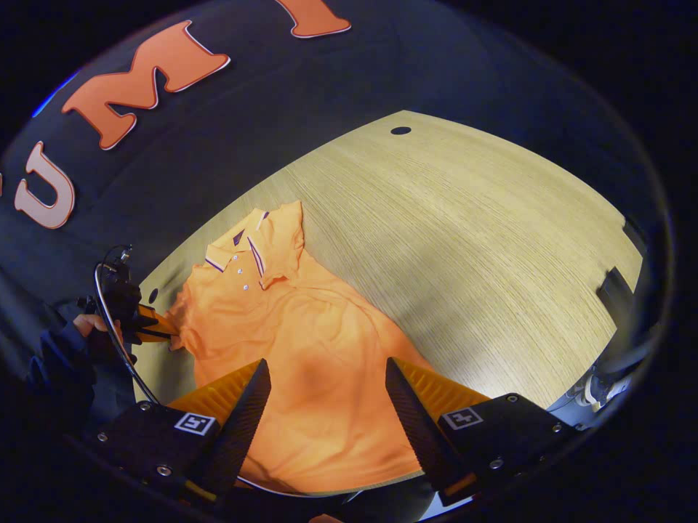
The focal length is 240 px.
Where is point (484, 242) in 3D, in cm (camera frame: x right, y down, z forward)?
(18.0, -2.9, 27.1)

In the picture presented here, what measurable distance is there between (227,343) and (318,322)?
0.156 meters

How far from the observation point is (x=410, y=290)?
0.272 metres

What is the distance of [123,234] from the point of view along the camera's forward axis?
44.0 cm

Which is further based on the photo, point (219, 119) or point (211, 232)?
point (211, 232)

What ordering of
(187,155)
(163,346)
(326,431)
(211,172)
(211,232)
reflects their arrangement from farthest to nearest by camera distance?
(211,232), (211,172), (187,155), (163,346), (326,431)

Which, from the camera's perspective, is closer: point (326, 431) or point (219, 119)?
point (326, 431)

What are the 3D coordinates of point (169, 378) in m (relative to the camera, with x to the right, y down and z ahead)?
(-0.342, 0.264, 0.300)

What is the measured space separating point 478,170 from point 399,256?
245 mm

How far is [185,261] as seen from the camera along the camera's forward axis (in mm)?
504

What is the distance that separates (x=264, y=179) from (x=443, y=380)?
25.24 inches

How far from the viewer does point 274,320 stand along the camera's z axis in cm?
29.5

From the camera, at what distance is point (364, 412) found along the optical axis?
198 millimetres

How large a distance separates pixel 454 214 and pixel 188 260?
60.0 centimetres

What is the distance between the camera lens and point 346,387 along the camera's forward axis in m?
0.221

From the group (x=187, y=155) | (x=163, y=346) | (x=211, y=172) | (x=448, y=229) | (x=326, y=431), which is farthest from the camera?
(x=211, y=172)

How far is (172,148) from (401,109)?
0.641 m

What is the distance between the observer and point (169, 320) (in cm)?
37.4

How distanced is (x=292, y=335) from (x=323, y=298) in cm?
6.7

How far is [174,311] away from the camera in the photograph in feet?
1.297

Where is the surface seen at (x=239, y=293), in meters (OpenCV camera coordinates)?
(-0.184, 0.062, 0.360)

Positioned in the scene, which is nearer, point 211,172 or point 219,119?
point 219,119

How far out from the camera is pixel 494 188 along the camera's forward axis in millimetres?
309
